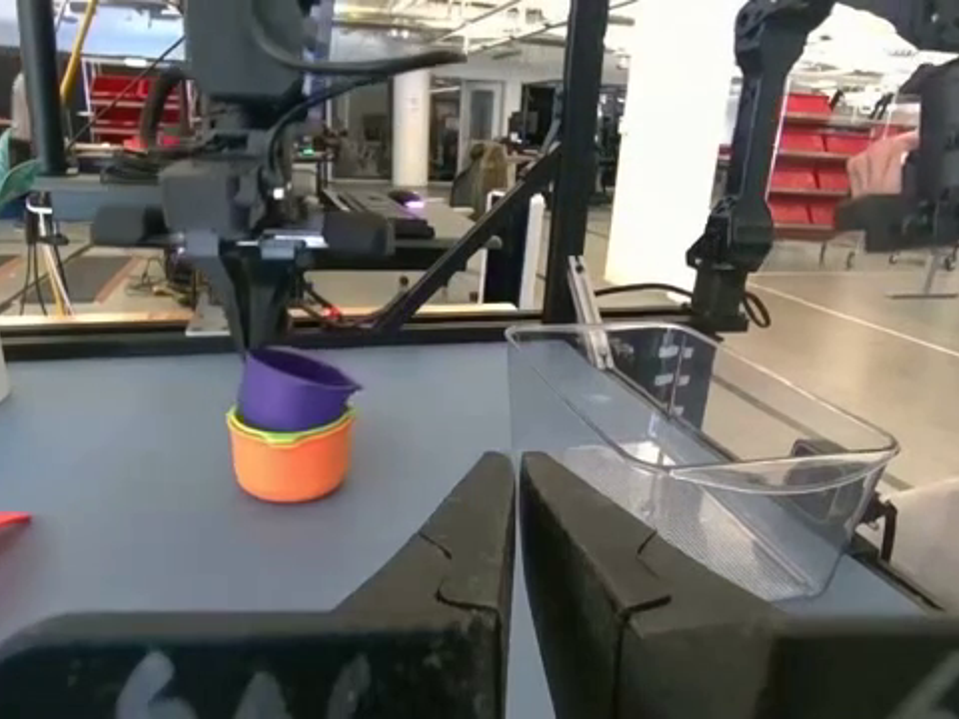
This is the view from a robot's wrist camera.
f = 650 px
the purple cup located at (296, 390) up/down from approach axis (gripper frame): Down 9.9cm.
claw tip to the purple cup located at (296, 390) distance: 31.9cm.
